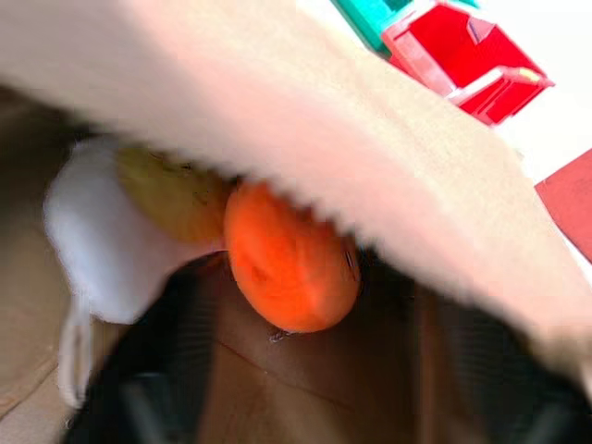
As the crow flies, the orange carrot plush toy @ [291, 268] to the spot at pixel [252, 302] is 0.8 inches.
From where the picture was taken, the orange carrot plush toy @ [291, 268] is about 4.2 inches away.
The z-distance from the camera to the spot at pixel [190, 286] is 3.2 inches.
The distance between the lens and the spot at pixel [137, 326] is 2.7 inches.
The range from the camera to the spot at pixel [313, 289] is 4.2 inches.
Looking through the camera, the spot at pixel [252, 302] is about 4.6 inches away.
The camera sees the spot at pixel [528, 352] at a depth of 2.5 inches.
